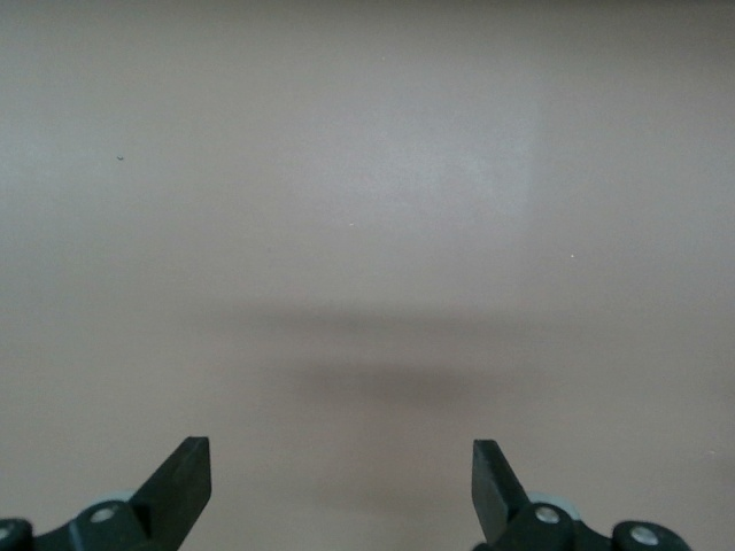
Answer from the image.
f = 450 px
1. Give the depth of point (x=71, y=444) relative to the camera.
24.7 in
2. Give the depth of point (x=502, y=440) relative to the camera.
22.8 in
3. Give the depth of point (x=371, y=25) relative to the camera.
20.8 in
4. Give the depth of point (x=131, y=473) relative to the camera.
24.6 in
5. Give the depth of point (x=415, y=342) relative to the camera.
22.5 in
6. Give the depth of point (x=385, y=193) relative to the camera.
21.7 in
